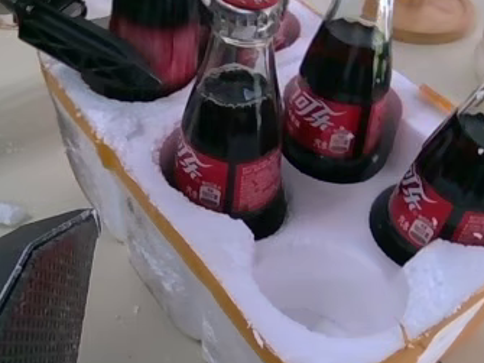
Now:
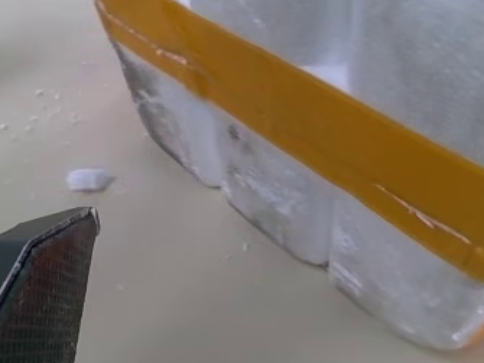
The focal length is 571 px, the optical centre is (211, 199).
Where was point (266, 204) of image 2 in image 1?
[155, 275]
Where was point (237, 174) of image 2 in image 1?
[134, 241]
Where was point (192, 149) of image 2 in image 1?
[102, 206]
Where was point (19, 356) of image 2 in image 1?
on the gripper
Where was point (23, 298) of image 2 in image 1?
on the gripper
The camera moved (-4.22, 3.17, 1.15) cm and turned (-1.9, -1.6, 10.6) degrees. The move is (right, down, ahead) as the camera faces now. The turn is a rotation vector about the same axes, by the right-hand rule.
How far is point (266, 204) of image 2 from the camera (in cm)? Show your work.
Match in image 1: (155, 275)
Lens distortion: small
With the camera's turn undone = (155, 275) rotated by (1.9, 1.6, -10.6) degrees = (184, 263)
Shift in x = 184 - 266 = -82 px
Pixels from centre = 184 - 211 = -27 px
Depth = (focal length * move right - pixels from centre * move ahead) / shift = (571 * (-4.22) - (-27) * 1.15) / (-82) = (-2409.62 - (-31.05)) / (-82) = -2378.57 / (-82) = 29.0 cm
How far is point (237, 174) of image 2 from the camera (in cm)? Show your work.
Match in image 1: (134, 241)
Lens distortion: small
With the camera's turn undone = (134, 241) rotated by (1.9, 1.6, -10.6) degrees = (157, 234)
Shift in x = 157 - 237 = -80 px
Pixels from centre = 157 - 211 = -54 px
Depth = (focal length * move right - pixels from centre * move ahead) / shift = (571 * (-4.22) - (-54) * 1.15) / (-80) = (-2409.62 - (-62.1)) / (-80) = -2347.52 / (-80) = 29.3 cm
